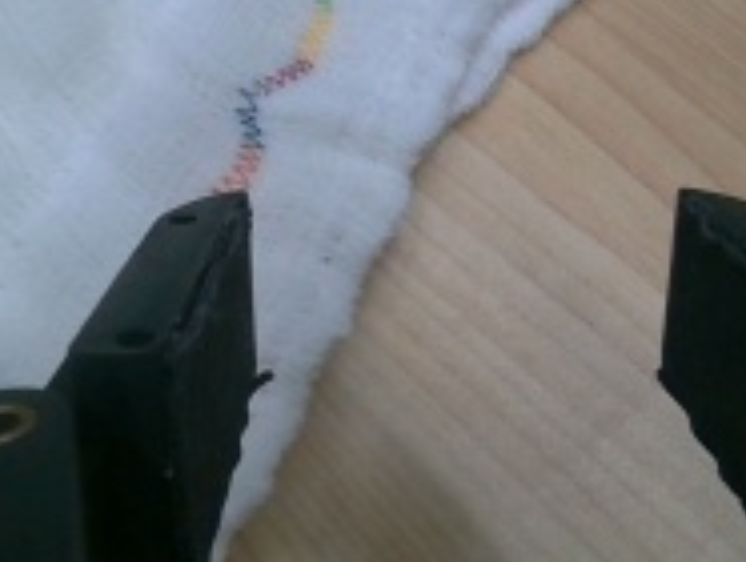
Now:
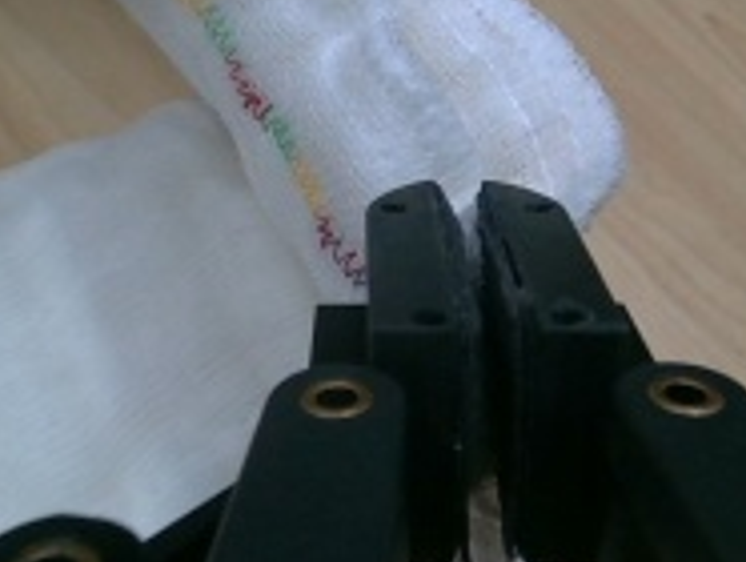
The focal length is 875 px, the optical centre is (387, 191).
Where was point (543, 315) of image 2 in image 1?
on the gripper
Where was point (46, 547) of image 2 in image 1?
on the gripper
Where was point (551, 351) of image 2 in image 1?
on the gripper
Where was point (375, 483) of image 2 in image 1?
on the gripper
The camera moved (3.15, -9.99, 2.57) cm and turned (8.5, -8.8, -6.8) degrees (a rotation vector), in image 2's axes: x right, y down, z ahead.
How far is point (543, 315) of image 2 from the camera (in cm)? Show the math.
Match in image 1: it moves with the camera, so can't triangulate
Depth: about 7.2 cm
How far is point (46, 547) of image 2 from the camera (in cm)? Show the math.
Match in image 1: it moves with the camera, so can't triangulate
Depth: about 5.3 cm
